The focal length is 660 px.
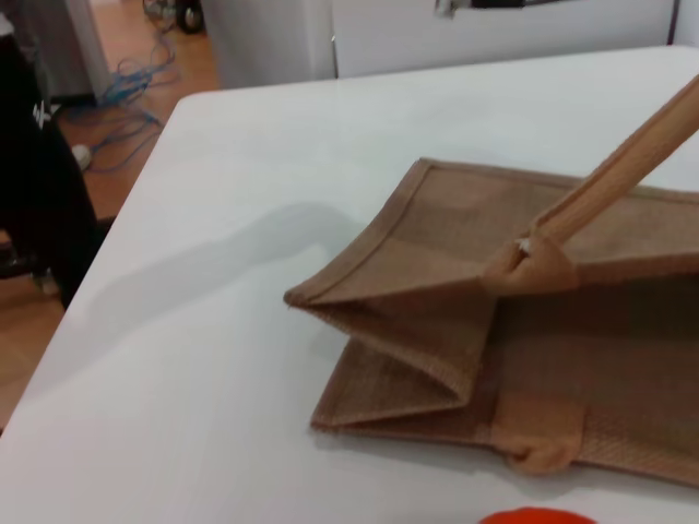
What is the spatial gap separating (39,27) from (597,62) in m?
2.452

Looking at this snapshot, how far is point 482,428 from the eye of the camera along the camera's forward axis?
1.002ft

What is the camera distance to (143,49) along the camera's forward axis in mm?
3305

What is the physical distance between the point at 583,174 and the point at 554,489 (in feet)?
0.992

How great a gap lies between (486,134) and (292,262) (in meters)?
0.251

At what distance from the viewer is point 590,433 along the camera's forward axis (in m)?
0.296

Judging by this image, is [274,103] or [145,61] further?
[145,61]

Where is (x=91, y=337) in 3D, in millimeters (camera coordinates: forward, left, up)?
(398, 159, -44)

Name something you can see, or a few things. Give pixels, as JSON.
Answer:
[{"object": "orange", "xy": [537, 515]}]

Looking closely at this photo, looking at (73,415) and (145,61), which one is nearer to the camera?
(73,415)

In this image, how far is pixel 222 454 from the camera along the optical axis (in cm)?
31.4

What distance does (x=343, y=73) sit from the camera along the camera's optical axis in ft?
2.559

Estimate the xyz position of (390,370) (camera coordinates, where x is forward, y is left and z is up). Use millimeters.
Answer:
(336, -17, -54)

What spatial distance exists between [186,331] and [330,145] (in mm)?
271

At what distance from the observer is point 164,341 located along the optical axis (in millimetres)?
389

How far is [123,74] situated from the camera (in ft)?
9.974

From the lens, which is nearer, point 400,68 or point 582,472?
point 582,472

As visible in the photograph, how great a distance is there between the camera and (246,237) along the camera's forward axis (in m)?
0.481
